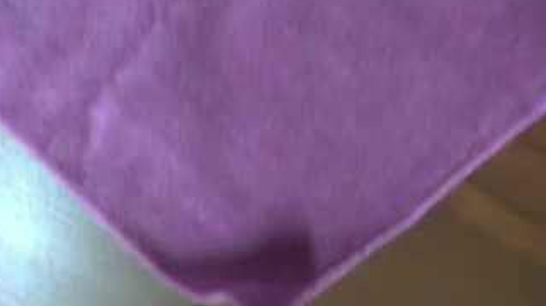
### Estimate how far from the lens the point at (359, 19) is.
252mm

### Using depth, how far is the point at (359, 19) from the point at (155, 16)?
91mm

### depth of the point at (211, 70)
255mm

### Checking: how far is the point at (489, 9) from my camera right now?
253mm

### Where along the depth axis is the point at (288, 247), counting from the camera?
278mm

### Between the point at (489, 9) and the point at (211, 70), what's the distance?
121mm

